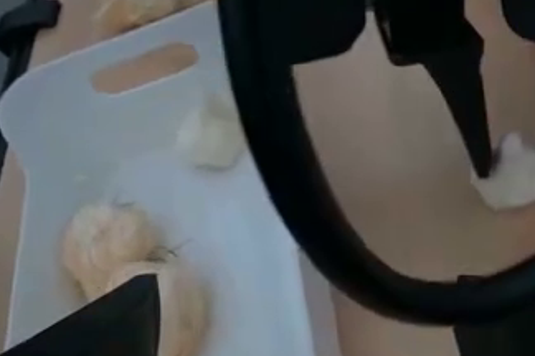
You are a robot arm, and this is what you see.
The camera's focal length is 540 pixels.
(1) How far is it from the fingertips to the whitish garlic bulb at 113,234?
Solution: Around 16.4 centimeters, I'd say.
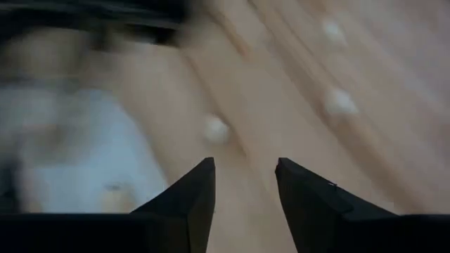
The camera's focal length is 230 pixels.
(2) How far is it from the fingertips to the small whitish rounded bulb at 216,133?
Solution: Around 22.9 centimeters, I'd say.
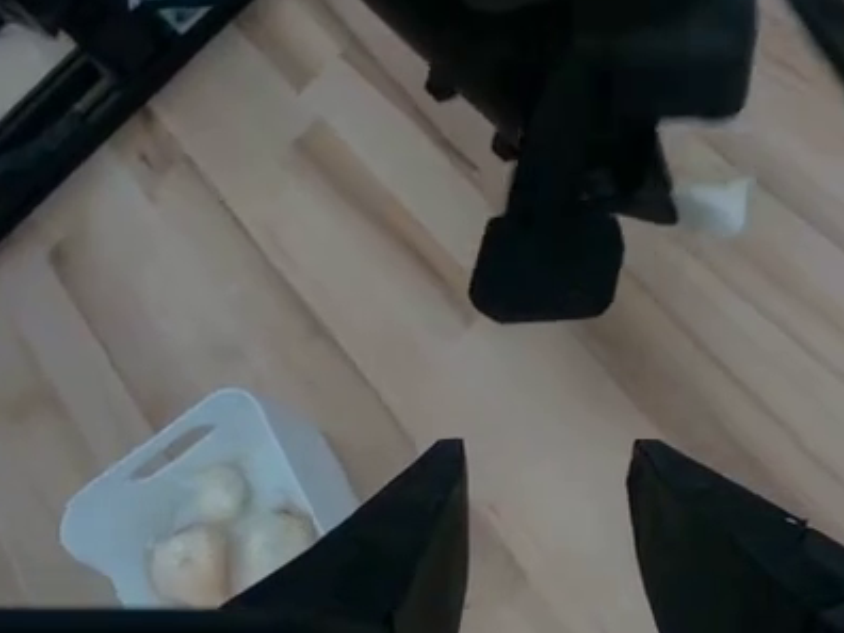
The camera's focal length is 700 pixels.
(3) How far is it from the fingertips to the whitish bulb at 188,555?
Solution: Around 35.6 centimeters, I'd say.
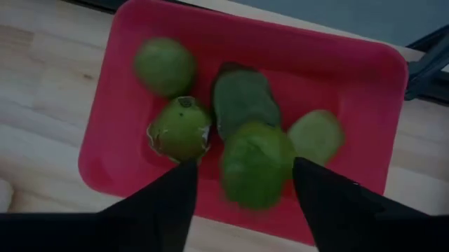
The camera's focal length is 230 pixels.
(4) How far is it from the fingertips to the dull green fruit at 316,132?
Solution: Around 7.2 centimeters, I'd say.
